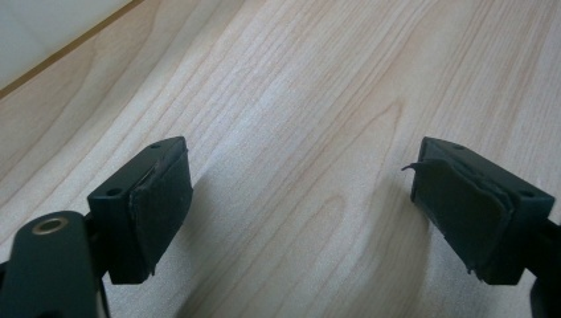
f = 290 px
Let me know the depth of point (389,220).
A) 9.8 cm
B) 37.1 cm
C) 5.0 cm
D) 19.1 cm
A
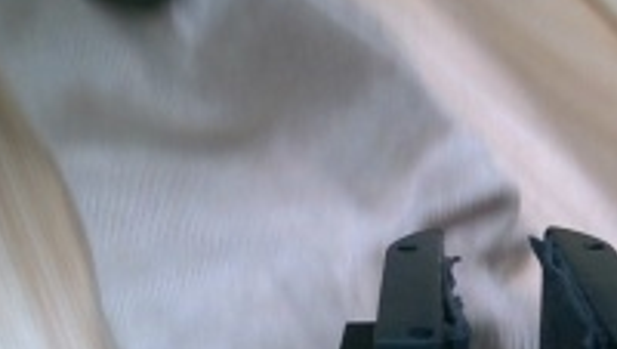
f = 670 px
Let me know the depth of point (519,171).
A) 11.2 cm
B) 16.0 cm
B
